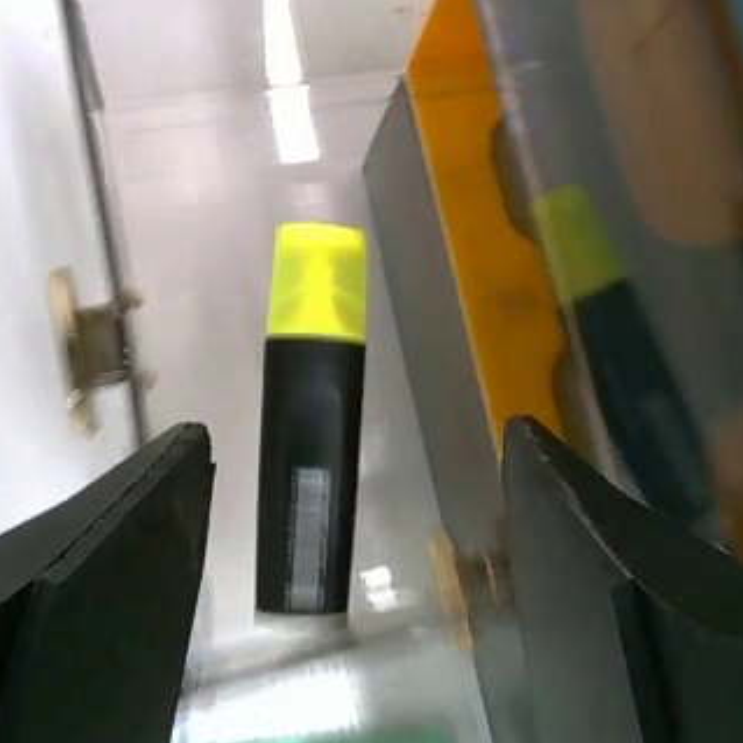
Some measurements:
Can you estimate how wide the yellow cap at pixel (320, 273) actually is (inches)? 1.0
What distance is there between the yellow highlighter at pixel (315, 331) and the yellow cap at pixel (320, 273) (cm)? 1.6
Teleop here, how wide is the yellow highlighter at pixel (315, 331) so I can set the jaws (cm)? 2.6
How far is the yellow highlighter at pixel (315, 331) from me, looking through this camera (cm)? 24.4
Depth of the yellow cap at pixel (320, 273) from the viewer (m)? 0.249
